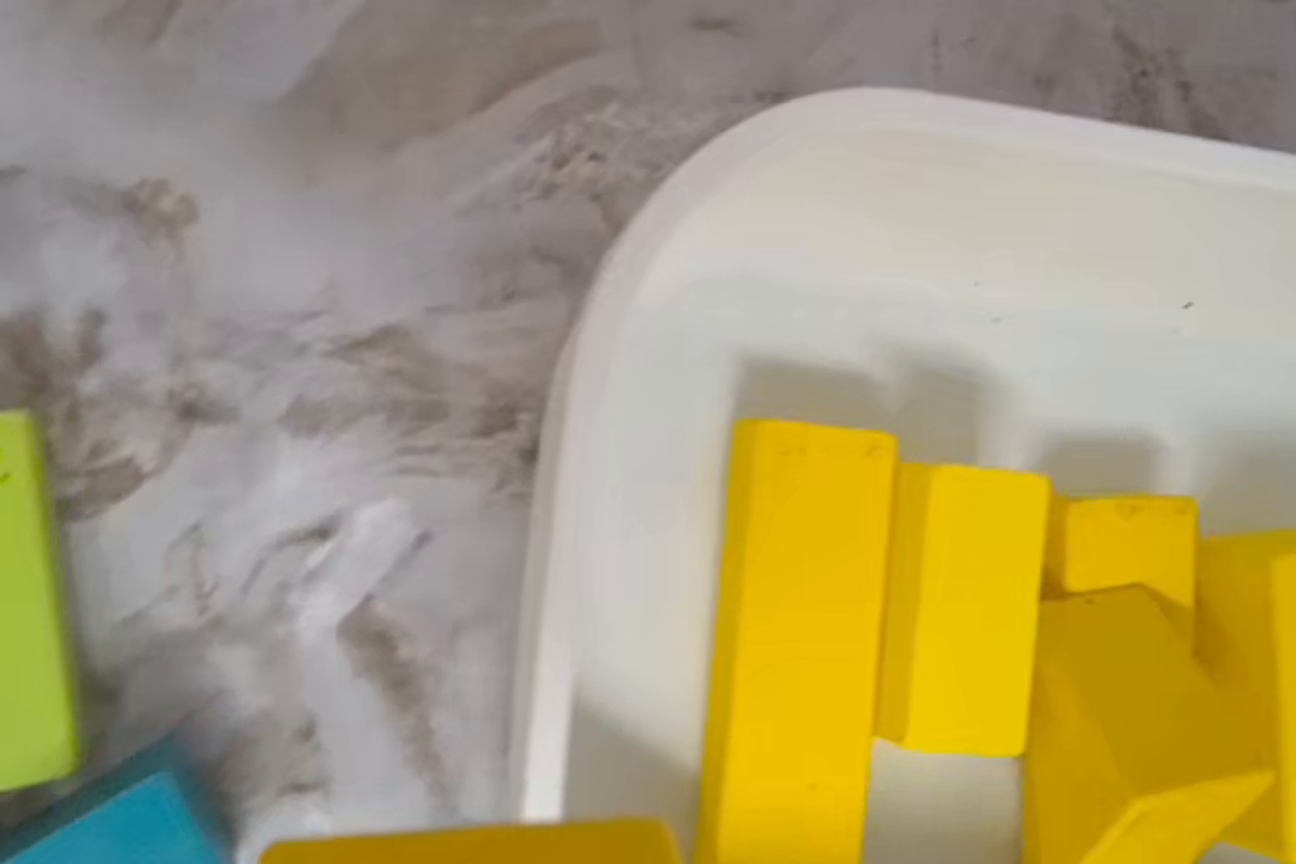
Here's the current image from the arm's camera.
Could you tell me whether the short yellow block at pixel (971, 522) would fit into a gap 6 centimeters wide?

yes

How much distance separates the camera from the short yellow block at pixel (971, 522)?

22 centimeters

